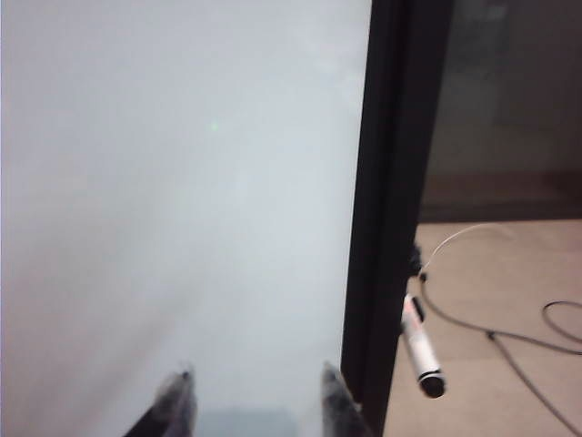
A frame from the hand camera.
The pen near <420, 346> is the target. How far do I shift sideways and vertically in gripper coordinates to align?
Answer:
8.9 centimetres to the right; 13.6 centimetres down
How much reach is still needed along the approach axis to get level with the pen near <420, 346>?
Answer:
13.1 centimetres
